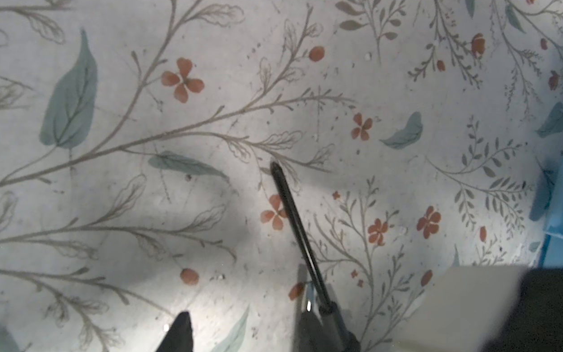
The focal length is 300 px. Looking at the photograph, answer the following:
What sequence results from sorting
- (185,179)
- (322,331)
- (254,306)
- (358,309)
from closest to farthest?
(322,331)
(185,179)
(254,306)
(358,309)

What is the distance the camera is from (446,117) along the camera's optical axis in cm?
17.2

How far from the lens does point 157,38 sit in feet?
0.32

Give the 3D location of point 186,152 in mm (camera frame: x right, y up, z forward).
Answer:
(-36, 8, 108)

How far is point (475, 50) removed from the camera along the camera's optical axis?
6.92 inches

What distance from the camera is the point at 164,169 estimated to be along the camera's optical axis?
0.344 ft

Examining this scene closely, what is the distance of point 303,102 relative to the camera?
129mm

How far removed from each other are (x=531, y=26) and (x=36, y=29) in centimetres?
25.4

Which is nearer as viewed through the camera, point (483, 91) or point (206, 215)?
point (206, 215)

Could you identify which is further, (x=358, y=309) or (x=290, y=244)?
(x=358, y=309)

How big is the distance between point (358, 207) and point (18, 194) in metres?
0.14

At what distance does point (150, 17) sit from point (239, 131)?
4.9cm

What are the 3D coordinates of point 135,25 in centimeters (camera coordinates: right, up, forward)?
(-4.9, 4.7, 9.4)

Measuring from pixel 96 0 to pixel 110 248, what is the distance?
77 mm

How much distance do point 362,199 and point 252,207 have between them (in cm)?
5.7

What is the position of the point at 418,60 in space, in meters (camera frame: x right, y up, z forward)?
(0.067, 0.054, 0.157)

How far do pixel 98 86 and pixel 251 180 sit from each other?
64mm

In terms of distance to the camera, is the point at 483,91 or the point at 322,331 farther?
the point at 483,91

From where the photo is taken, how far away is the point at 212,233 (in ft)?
0.39

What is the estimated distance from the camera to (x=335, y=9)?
0.426ft

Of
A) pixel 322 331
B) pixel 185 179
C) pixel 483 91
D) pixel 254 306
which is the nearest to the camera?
pixel 322 331

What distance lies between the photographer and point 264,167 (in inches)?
4.90

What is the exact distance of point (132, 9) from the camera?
92mm
